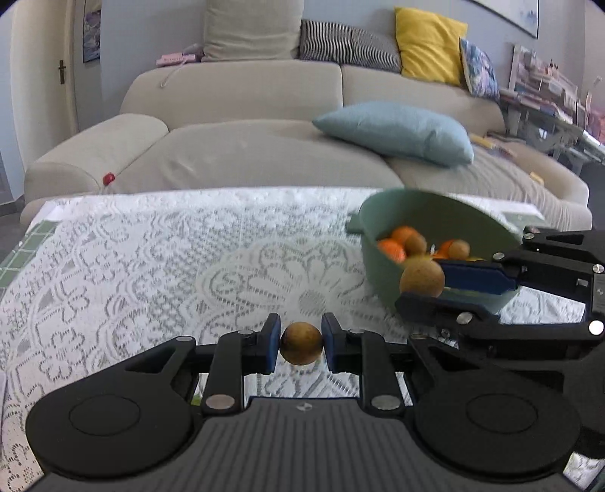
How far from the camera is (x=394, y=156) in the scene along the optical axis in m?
0.726

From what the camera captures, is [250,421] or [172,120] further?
[172,120]

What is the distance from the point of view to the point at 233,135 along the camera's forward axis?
2.468 ft

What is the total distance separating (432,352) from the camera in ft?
0.289

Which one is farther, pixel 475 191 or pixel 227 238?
pixel 475 191

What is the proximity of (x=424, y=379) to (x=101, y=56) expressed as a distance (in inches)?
68.90

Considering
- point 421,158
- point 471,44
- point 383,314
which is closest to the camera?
point 383,314

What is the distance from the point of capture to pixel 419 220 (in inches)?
13.72

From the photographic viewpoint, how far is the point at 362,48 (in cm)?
101.5

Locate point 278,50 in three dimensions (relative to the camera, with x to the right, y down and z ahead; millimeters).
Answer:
(-112, -886, 1003)

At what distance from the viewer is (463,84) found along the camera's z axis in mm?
1115

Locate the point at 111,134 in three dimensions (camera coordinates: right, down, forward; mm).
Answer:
(-621, -380, 695)

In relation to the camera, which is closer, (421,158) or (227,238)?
(227,238)

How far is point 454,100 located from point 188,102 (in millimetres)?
1247

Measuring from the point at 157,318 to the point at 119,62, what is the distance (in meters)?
1.489

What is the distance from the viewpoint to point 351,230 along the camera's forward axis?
9.85 inches

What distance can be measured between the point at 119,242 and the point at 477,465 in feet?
1.437

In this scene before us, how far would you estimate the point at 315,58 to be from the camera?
3.397 ft

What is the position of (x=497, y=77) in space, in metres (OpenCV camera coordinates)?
(1.200, -1.086, 1.185)

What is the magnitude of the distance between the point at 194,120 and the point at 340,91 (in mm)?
630

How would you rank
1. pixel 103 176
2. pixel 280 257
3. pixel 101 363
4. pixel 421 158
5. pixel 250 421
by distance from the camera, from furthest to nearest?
1. pixel 421 158
2. pixel 103 176
3. pixel 280 257
4. pixel 101 363
5. pixel 250 421

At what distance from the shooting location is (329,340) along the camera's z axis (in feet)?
0.398

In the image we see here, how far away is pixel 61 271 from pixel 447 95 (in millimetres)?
1551
